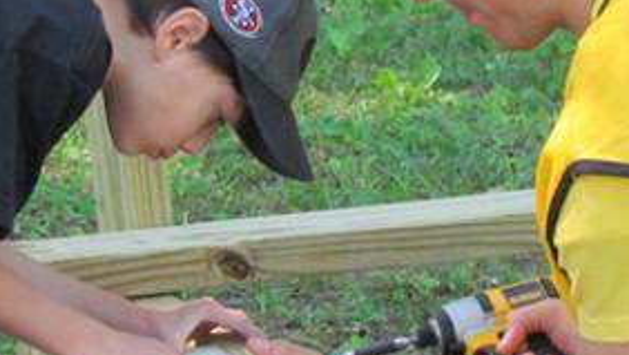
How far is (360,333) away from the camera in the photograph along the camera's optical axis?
9096 mm

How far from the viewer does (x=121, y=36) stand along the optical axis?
19.6ft

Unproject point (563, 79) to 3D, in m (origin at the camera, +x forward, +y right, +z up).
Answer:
(11.21, 0.62, 0.25)

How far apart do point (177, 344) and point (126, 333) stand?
0.25 ft

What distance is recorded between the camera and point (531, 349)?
6.38 metres

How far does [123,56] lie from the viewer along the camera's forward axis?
19.6 ft

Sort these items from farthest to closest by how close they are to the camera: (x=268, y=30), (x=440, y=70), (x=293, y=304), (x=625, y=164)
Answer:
(x=440, y=70), (x=293, y=304), (x=268, y=30), (x=625, y=164)

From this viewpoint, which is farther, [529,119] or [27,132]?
[529,119]

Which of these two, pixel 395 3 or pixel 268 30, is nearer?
pixel 268 30

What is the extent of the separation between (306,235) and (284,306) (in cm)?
290

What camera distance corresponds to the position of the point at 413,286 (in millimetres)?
9398

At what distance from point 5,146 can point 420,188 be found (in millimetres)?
4681

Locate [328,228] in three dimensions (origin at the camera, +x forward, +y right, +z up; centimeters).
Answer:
(637, 2, -7)

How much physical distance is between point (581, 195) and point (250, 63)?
101cm

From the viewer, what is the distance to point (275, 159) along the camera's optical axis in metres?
6.06

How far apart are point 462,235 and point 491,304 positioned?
108mm

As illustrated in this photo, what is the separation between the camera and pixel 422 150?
34.4 feet

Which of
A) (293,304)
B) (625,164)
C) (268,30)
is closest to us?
(625,164)

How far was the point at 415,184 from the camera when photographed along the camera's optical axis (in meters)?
10.1

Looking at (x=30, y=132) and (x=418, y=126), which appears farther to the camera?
(x=418, y=126)

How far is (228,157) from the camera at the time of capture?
34.0 ft

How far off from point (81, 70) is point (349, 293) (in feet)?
12.6

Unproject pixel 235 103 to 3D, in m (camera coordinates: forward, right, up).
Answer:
(6.08, -0.11, 0.10)
